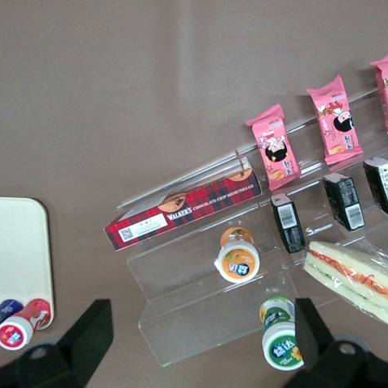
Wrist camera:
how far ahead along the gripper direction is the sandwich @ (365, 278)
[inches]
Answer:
roughly 8.0 in
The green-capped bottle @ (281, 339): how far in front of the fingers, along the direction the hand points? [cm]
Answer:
roughly 18.9 cm
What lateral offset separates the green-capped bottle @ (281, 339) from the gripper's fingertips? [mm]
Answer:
right 74 mm
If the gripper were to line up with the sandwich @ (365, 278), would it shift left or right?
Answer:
right
